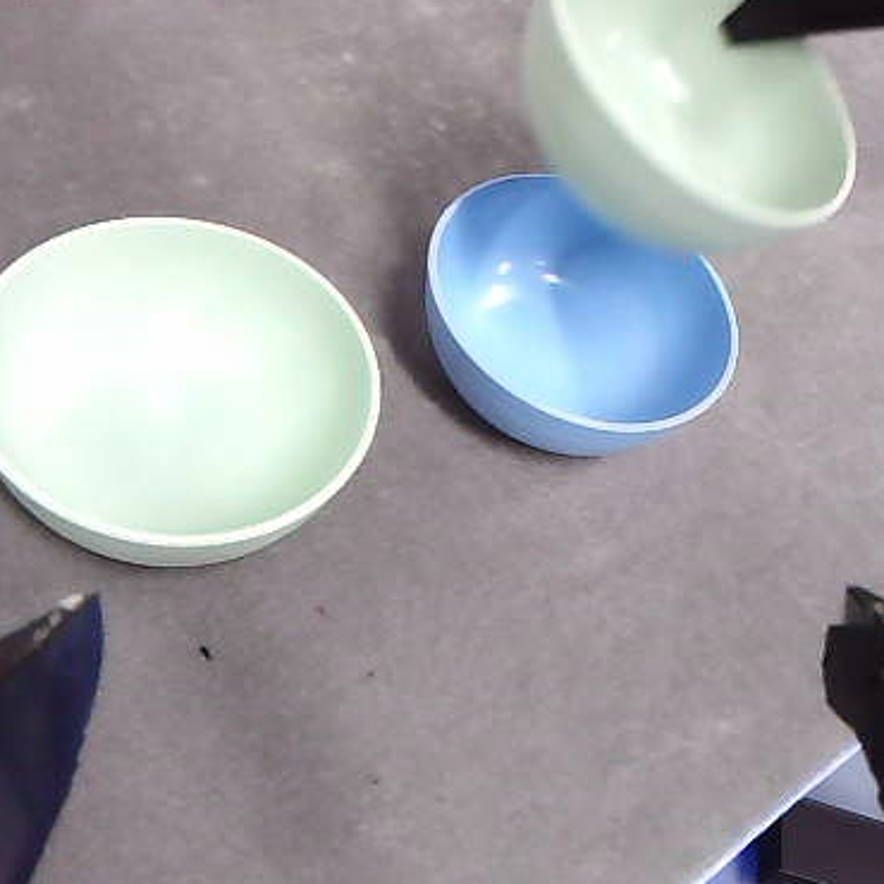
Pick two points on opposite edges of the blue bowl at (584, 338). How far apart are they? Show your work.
True span ≈ 12.9 cm
Opposite edges: (431, 250), (709, 403)
Span in the image = √((709 - 431)² + (403 - 250)²) = 317 px
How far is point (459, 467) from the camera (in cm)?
45.1
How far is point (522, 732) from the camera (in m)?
0.390
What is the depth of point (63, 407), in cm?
39.1
